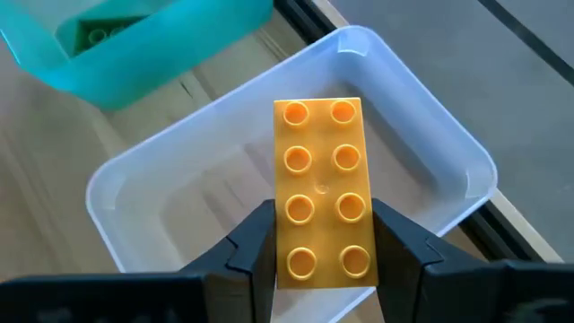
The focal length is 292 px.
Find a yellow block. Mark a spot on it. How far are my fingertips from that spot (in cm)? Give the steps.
Where the fingertips would meet: pixel (321, 212), depth ≈ 10.9 cm
Yellow block: pixel (320, 193), depth ≈ 9.2 cm
Ahead = object depth - fingertip depth = 9.2 - 10.9 = -1.7 cm
Right of the fingertips ≈ -0.2 cm
Down from the fingertips ≈ -0.9 cm
Total distance = √(ahead² + right² + down²) = √((-1.7)² + (-0.2)² + (-0.9)²) = 1.9 cm
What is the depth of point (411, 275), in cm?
6.6
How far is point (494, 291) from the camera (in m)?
0.042
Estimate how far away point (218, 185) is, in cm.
21.4
